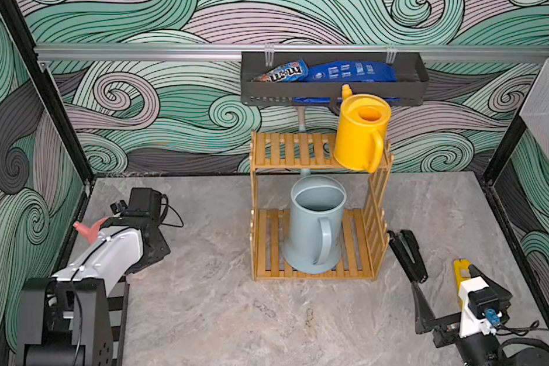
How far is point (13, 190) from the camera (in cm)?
93.5
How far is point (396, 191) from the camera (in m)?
1.206
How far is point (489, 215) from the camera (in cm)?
115.0
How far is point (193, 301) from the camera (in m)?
0.976
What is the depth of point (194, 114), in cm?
112.8
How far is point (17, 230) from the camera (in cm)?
94.2
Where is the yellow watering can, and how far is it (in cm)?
(358, 145), 79.2 cm
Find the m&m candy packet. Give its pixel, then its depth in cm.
(296, 72), 93.1 cm
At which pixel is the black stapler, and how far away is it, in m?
(406, 247), 1.054 m
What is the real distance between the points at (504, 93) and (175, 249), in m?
0.923
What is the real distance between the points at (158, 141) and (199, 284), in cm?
43.6
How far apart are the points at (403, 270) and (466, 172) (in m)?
0.425
